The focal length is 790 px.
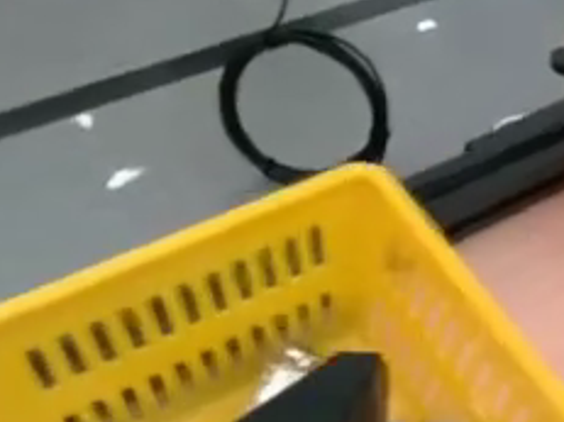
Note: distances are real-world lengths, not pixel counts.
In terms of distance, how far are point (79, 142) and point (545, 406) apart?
1.462 metres

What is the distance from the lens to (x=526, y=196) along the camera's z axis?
26.1cm

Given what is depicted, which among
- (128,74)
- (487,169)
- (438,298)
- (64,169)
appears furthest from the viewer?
(128,74)

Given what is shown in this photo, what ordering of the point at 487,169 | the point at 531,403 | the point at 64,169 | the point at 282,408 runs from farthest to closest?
the point at 64,169 > the point at 487,169 > the point at 531,403 > the point at 282,408

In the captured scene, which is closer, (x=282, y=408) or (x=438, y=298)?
(x=282, y=408)

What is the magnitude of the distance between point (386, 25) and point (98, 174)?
663 mm

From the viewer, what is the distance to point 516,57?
5.258 feet

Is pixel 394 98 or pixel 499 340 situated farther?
pixel 394 98

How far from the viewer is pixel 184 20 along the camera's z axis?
1.783 metres

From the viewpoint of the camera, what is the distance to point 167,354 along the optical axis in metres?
0.210

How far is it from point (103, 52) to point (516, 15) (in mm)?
869

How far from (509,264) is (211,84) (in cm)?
142.6

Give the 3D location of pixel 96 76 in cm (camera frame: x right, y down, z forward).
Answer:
(-34.8, -26.2, 168.1)

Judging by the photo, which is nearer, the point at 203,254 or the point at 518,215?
the point at 203,254

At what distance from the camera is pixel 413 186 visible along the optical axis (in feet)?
0.825

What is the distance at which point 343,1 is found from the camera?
1766 millimetres

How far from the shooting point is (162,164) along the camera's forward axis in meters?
1.502

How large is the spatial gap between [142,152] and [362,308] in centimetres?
132.8

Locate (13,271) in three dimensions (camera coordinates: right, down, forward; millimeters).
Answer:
(-409, 98, 1375)

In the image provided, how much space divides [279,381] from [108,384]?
1.61 inches

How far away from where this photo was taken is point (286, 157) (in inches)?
56.07

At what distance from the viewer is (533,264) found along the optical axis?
249 mm

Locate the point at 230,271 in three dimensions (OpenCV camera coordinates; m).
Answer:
(-0.012, 0.015, 0.204)
